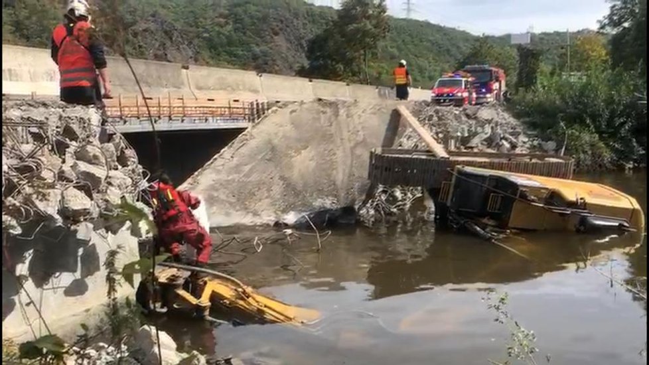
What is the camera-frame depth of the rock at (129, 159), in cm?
973.4
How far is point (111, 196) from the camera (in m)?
7.367
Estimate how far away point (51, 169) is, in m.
6.738
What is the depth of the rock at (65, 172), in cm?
690.6
